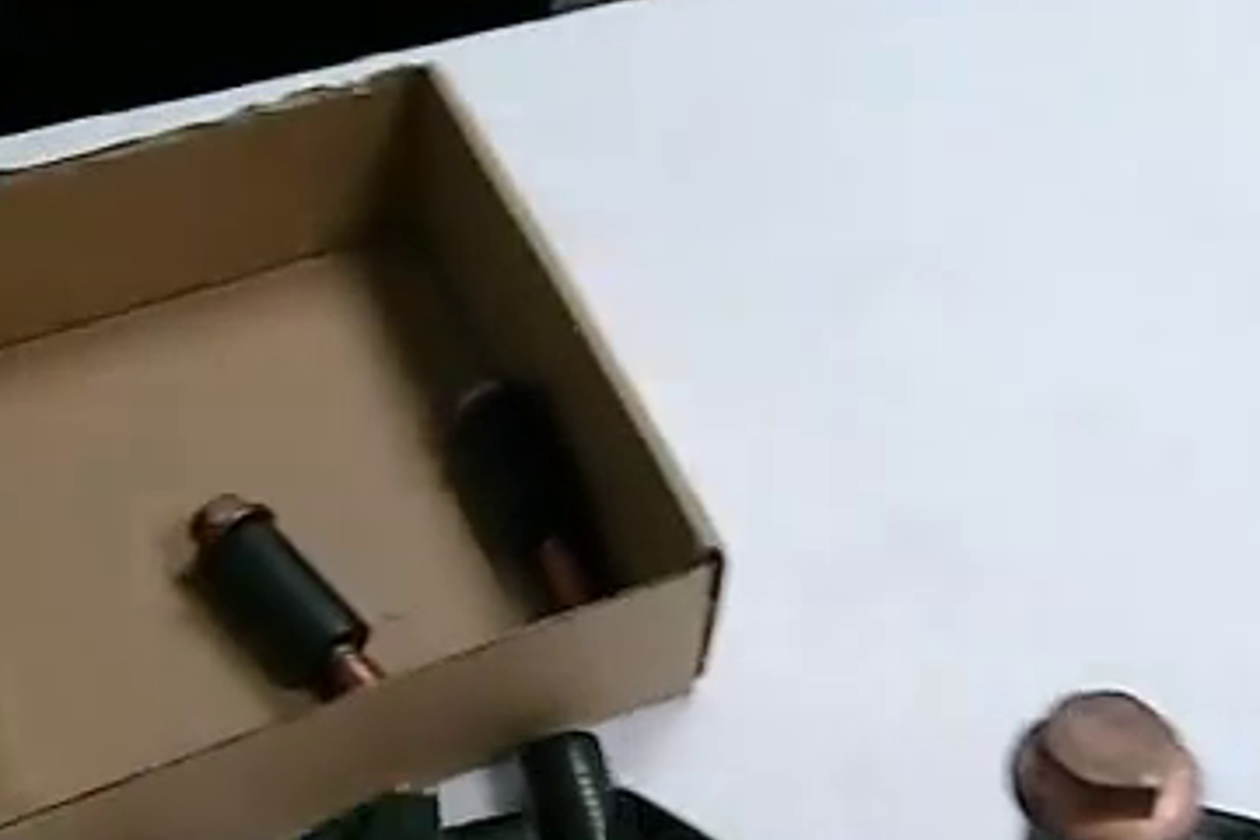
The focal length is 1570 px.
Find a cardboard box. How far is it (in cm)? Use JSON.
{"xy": [253, 306], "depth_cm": 39.3}
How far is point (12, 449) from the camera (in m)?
0.369
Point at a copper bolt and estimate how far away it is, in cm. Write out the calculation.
Location: (1100, 771)
Edge pixels: (1055, 835), (1167, 724)
Apparent size = √((1167 - 1055)² + (835 - 724)²) = 158 px
Real size ≈ 1.7 cm
Distance from the camera = focal length × real size / apparent size = 1570 × 1.7 / 158 = 16.9 cm
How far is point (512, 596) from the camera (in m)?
0.348
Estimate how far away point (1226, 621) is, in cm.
35.1
